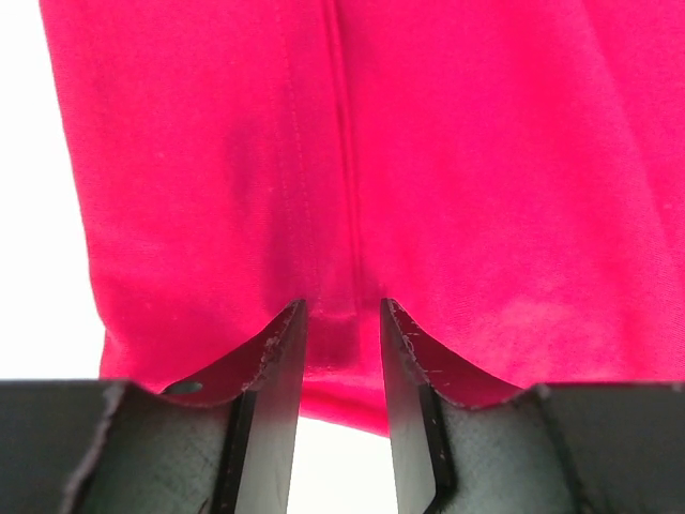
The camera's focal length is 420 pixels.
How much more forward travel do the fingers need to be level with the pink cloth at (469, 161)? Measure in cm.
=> Roughly 2.6cm ahead of the tips.
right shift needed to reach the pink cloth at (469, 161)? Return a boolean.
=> True
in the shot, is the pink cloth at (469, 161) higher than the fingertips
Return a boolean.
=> True.
